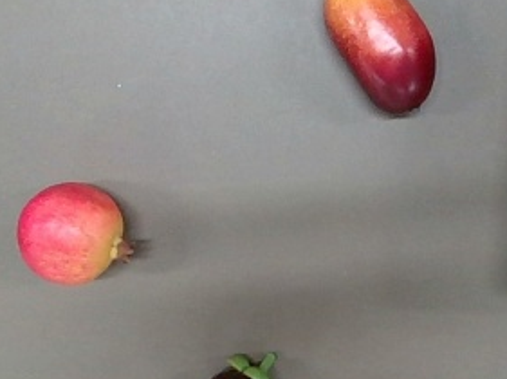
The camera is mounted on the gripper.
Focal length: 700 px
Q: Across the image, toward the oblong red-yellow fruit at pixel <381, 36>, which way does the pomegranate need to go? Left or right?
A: right
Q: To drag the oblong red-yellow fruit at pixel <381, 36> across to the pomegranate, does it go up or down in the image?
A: down
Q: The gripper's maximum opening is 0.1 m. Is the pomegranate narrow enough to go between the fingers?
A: yes
